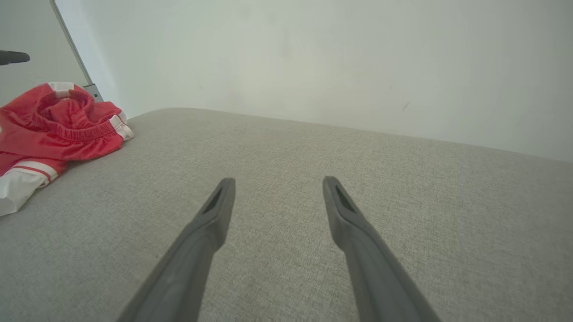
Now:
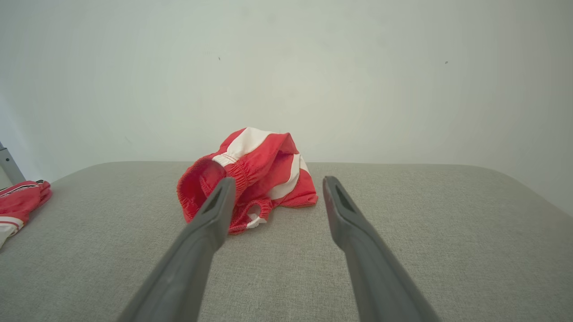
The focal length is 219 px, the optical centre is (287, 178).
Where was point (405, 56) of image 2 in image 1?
out of view
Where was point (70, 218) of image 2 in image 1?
[103, 177]
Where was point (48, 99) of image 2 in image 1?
[127, 32]
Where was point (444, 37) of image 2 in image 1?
out of view
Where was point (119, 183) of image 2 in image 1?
[174, 134]
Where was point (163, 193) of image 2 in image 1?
[219, 160]
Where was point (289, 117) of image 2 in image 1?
[418, 61]
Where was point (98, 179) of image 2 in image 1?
[155, 126]
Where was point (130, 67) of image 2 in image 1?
out of view
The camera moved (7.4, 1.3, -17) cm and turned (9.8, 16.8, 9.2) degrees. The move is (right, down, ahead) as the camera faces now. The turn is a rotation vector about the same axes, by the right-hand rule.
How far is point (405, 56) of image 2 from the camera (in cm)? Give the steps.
In image 1: out of view, so can't triangulate
Depth by eye ≈ 53.4 cm
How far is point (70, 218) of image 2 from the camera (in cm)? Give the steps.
In image 1: (103, 177)
Lens distortion: too large to triangulate
Depth by eye ≈ 35.6 cm
